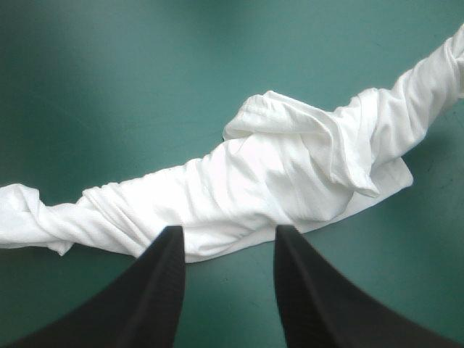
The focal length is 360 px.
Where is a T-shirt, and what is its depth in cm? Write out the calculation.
Location: (275, 175)
Endpoints: (227, 124), (267, 241)
Size in the image = √((267 − 227)² + (241 − 124)²) = 124 px
Real size ≈ 12.3 cm
Depth = focal length × real size / size in the image = 360 × 12.3 / 124 = 35.7 cm
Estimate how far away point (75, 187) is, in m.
0.370
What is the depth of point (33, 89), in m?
0.408
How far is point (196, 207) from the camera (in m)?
0.333
